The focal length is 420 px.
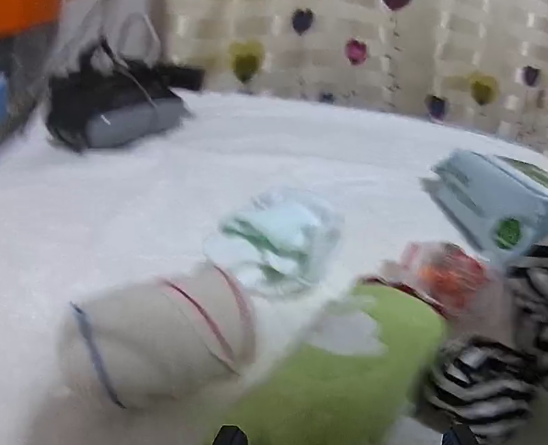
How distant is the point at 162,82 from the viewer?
1.405 ft

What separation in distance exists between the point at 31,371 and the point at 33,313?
4.2 cm

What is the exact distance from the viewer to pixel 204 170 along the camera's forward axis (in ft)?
1.172

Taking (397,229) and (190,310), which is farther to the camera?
(397,229)

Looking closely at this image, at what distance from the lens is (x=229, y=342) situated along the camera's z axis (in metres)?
0.155

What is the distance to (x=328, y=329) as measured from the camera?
0.532ft

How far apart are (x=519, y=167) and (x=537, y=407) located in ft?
0.620

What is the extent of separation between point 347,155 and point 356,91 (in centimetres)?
38.9

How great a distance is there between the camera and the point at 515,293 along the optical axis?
0.153m

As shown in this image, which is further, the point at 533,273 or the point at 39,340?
the point at 39,340

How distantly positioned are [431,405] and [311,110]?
45.0cm

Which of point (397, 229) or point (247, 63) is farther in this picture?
point (247, 63)

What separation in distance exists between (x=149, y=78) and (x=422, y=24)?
19.93 inches

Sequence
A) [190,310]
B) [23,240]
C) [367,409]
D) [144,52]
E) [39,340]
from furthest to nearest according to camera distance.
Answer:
[144,52]
[23,240]
[39,340]
[190,310]
[367,409]

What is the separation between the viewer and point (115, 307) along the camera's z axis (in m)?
0.144

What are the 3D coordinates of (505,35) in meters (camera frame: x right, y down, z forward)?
(0.424, -0.402, 0.688)

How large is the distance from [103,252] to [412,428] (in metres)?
0.203

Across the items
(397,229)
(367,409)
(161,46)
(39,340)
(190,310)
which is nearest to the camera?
(367,409)

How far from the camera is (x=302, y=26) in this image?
65.2cm

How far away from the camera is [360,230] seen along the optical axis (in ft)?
0.965

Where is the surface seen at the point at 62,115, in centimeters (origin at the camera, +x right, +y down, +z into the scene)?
(-20.8, -11.5, 36.9)

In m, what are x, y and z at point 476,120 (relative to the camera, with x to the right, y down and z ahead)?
(0.411, -0.236, 0.803)

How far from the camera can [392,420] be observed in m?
0.134
